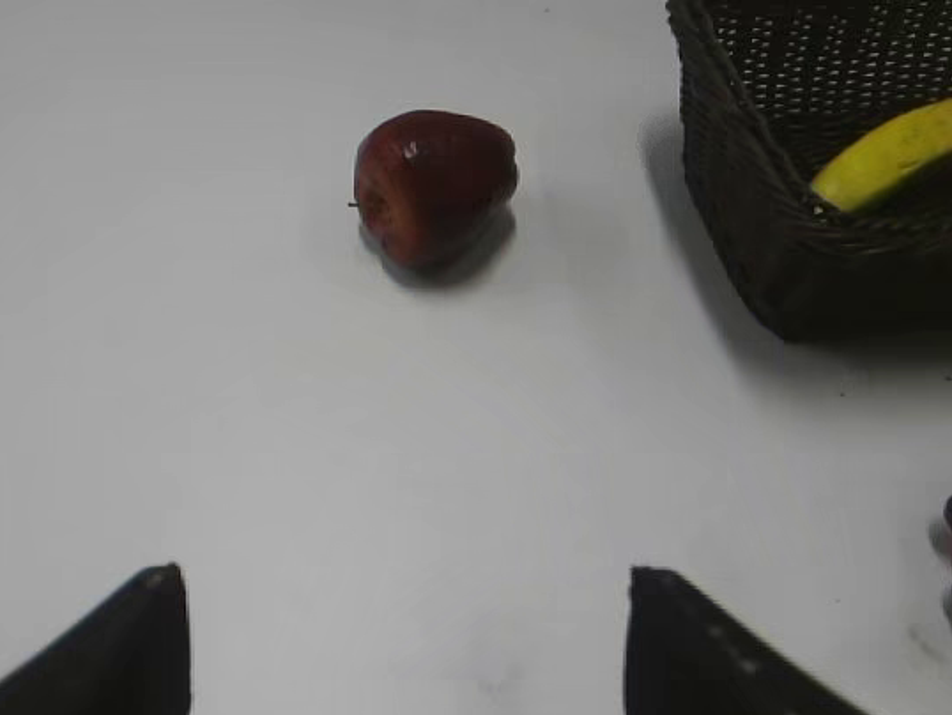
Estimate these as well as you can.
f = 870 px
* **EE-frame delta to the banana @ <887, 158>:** right by 238 mm / up by 33 mm / forward by 343 mm
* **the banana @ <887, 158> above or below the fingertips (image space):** above
